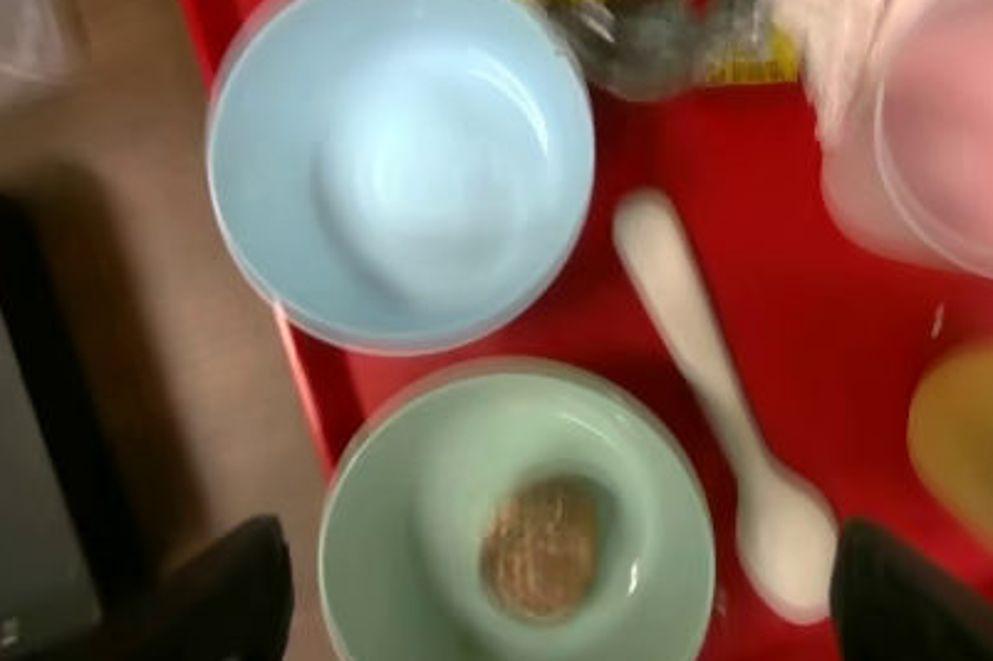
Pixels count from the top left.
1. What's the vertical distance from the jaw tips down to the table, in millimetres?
195
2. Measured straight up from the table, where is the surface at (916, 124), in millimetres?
84
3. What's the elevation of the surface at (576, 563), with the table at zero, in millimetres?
28
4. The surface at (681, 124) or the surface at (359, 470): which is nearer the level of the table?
surface at (681, 124)
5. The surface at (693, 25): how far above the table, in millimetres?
49
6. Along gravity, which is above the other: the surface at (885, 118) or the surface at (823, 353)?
surface at (885, 118)
